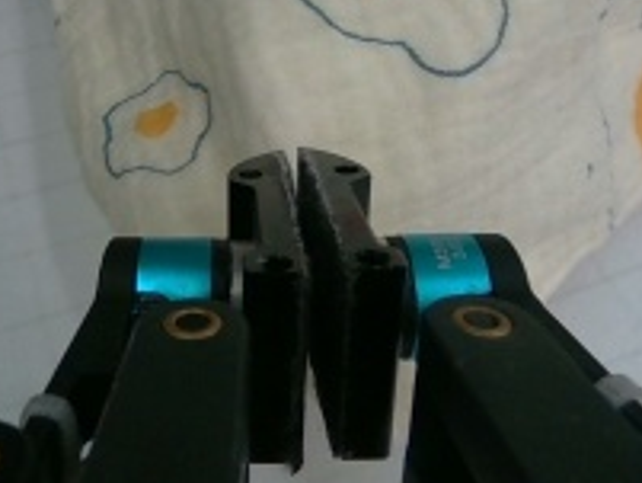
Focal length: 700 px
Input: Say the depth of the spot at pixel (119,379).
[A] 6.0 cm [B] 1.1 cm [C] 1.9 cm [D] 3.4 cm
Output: A
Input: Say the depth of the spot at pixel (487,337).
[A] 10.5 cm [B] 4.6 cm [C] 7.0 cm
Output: C
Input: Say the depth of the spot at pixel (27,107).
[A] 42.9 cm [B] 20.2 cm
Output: B
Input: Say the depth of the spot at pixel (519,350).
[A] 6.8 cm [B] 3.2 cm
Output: A
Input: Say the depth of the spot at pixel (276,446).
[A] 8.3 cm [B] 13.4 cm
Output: A
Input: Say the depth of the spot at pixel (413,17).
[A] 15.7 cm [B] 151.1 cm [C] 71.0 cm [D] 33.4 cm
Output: A
